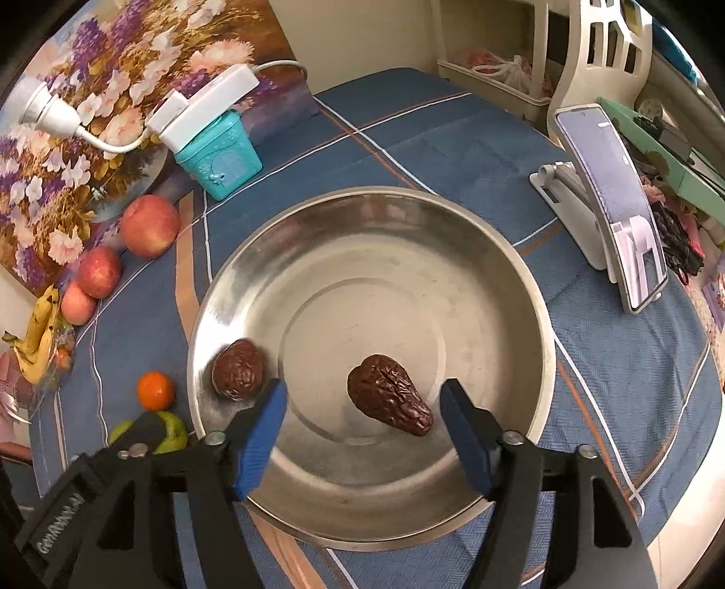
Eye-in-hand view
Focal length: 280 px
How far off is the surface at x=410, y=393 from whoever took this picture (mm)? roughly 141 mm
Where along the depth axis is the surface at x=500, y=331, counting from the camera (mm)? roughly 155 mm
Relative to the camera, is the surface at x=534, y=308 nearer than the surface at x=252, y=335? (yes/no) yes
